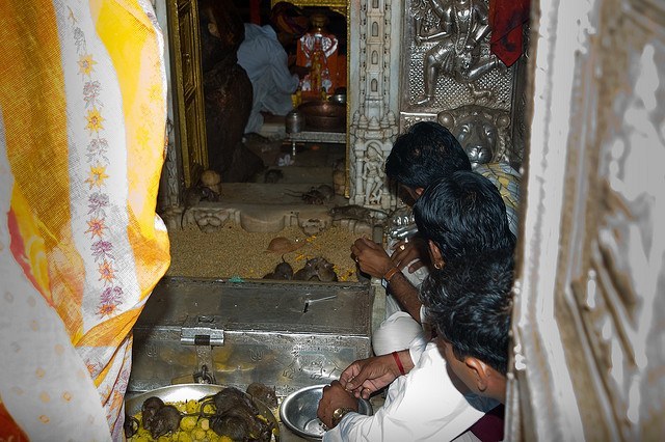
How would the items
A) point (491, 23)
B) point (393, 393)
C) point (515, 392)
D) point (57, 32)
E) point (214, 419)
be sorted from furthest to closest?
point (491, 23), point (214, 419), point (393, 393), point (57, 32), point (515, 392)

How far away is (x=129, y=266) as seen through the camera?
1.57 meters

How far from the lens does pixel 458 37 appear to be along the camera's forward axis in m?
5.77

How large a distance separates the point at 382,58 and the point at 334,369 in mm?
2876

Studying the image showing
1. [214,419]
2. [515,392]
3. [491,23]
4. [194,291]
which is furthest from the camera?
[491,23]

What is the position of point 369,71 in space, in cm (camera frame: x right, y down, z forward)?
(28, -115, 583)

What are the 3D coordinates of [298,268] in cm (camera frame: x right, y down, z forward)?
(-25, 34, 552)

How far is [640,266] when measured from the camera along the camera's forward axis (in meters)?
0.62

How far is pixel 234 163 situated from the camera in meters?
8.41

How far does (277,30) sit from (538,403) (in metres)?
10.5

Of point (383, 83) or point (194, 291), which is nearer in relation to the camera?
point (194, 291)

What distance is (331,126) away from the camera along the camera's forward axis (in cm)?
845

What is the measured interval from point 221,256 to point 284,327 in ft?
6.95

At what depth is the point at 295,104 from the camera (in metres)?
9.93

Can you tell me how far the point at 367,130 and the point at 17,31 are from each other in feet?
15.1

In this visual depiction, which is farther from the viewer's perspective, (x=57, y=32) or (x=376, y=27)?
(x=376, y=27)

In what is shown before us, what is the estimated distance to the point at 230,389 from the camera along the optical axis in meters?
3.45

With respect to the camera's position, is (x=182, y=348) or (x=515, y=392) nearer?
(x=515, y=392)

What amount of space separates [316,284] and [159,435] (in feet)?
3.91

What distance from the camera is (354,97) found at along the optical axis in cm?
596

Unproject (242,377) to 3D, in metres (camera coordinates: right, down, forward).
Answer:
(-0.45, 0.79, 3.82)

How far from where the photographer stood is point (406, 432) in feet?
8.34

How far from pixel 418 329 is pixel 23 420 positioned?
2.68 meters
